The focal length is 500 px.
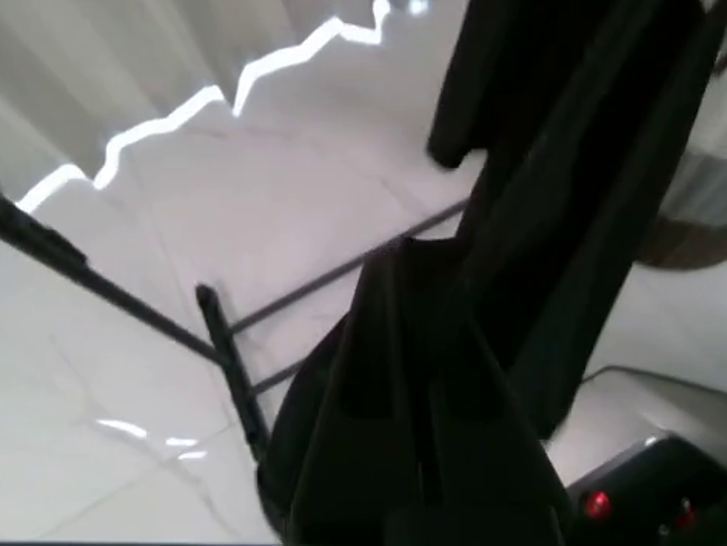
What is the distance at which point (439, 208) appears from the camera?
1087 millimetres

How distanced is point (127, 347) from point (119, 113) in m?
0.625

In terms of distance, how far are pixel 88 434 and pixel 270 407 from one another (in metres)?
0.384

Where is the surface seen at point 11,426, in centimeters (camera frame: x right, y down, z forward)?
(-73.9, 32.2, 102.6)

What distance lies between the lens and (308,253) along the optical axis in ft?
3.589

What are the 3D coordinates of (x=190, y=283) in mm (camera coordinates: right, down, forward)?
(-391, 23, 1118)

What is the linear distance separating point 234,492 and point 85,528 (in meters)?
0.293

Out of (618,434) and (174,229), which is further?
(174,229)

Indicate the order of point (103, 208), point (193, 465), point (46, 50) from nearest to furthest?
point (193, 465) < point (46, 50) < point (103, 208)

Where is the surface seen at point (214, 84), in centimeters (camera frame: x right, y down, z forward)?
(-39.3, -49.6, 130.8)

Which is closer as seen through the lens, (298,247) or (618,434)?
(618,434)

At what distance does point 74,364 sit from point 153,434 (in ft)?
0.867

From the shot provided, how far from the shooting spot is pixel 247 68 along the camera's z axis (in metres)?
1.343

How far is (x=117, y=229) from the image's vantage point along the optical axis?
4.004 feet

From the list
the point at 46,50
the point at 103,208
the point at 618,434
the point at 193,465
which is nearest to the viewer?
the point at 618,434

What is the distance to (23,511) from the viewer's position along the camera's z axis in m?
0.938

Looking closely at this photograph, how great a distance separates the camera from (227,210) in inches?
46.70

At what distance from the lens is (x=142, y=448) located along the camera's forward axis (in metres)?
0.962

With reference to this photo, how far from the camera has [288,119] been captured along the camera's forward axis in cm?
128.1

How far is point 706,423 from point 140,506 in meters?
0.909

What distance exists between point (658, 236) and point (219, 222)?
0.901m

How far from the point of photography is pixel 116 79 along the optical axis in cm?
120.7

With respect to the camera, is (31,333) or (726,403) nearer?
(726,403)
